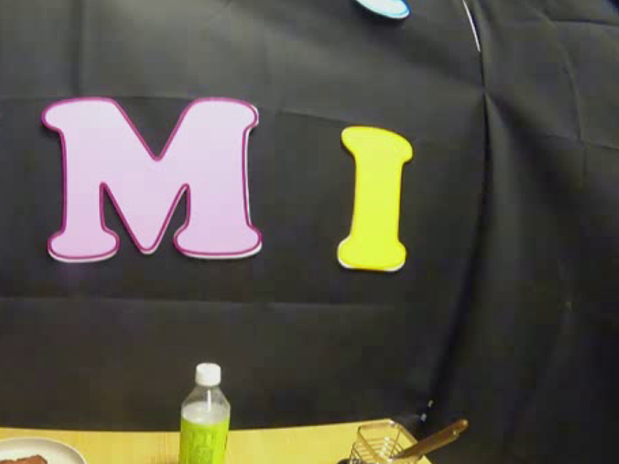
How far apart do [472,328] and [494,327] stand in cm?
6.2

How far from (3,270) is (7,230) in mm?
79

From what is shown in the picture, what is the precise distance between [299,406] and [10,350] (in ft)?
1.888

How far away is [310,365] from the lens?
2.751 ft

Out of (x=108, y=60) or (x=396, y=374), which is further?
(x=396, y=374)

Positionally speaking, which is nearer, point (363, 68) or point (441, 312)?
point (363, 68)

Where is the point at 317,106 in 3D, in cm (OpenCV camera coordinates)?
(3.5, -26.8, 82.6)

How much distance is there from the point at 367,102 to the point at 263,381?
0.655 m

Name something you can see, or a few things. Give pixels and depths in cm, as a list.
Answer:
- green bottle (204, 436): 46.1 cm
- utensil (437, 441): 49.9 cm

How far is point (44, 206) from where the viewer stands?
634mm

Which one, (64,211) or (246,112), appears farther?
(246,112)

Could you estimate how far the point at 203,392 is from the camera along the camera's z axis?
0.479 m

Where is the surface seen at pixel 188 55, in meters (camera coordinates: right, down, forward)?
(-0.174, -0.369, 0.730)

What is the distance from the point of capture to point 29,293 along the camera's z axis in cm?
62.3

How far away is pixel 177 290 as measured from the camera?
72.6 cm

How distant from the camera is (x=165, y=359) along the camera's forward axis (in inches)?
28.30

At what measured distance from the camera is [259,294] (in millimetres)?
785

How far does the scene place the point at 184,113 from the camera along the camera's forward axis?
28.53 inches
